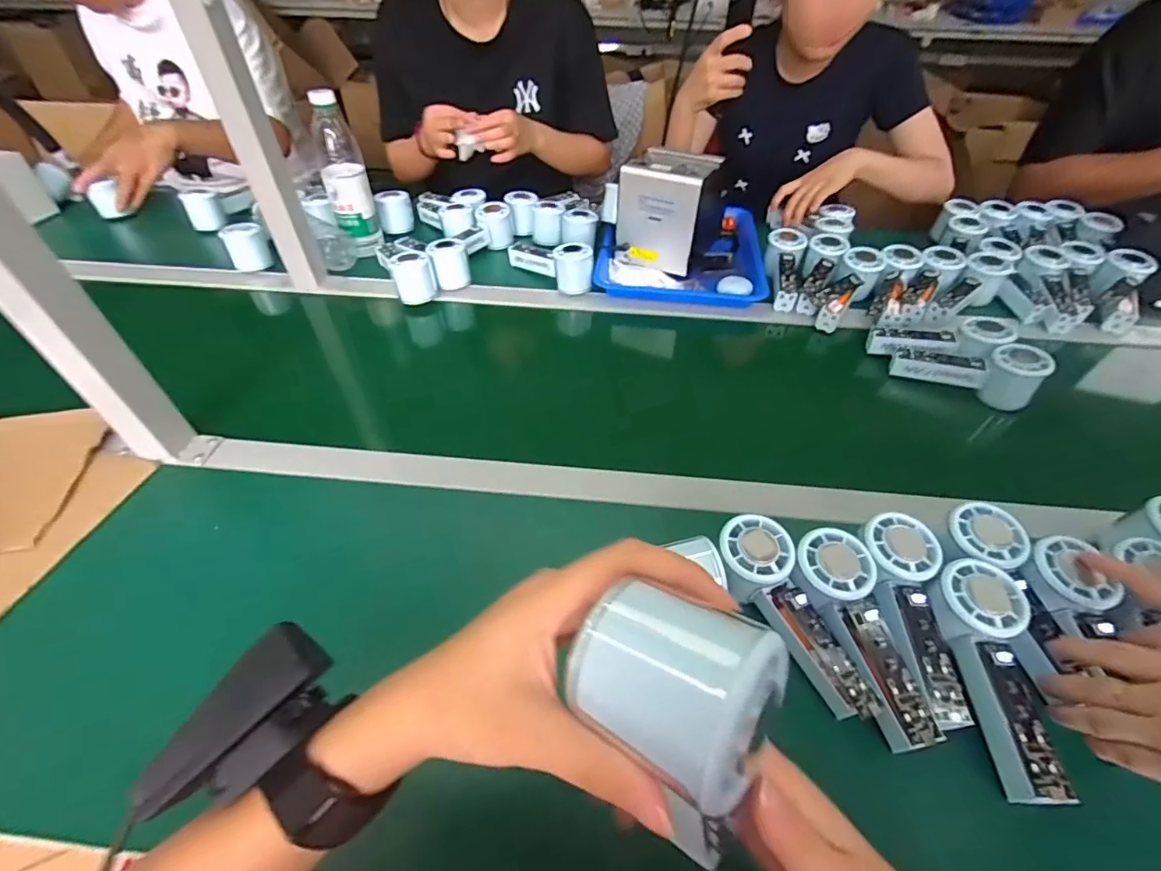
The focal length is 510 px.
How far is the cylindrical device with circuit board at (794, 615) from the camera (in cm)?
39.9
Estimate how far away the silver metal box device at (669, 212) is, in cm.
78.4
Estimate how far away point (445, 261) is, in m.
0.740
